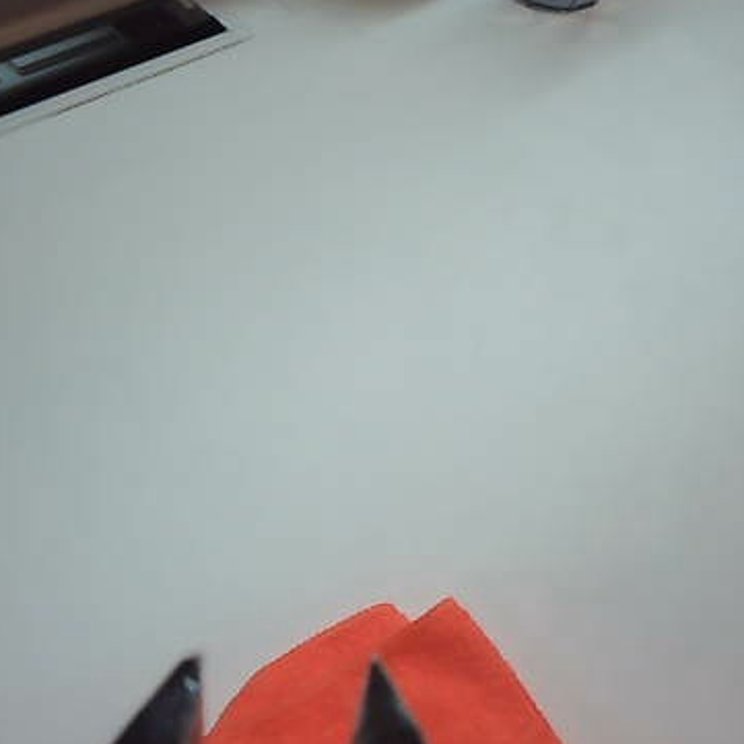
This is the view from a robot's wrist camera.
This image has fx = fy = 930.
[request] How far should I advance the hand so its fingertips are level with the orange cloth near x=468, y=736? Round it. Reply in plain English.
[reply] The axial distance from the jaws to the orange cloth near x=468, y=736 is 13 cm.
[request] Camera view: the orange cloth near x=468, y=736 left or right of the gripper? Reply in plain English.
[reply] To bring the tool in line with the orange cloth near x=468, y=736, nudge it right.
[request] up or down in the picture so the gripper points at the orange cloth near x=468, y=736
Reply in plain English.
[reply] In this camera frame, the fingers aim at the orange cloth near x=468, y=736 once they move down.
